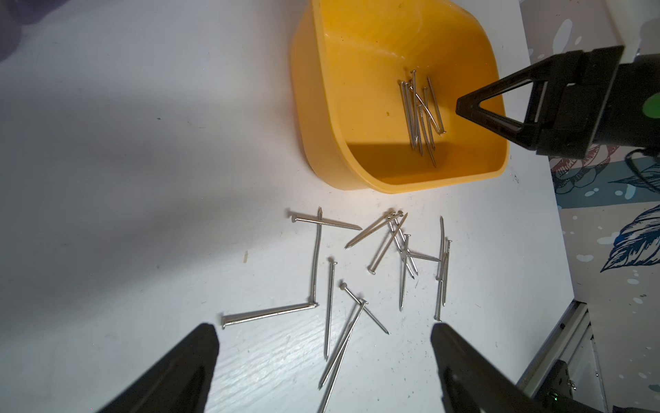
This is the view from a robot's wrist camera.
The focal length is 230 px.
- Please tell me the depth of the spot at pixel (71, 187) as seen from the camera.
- Roughly 124 mm.
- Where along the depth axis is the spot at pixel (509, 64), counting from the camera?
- Roughly 456 mm.
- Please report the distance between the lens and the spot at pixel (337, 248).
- Roughly 207 mm.
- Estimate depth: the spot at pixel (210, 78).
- Roughly 166 mm.
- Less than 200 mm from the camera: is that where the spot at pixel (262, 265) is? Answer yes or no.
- Yes.
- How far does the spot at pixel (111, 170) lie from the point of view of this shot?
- Roughly 133 mm.
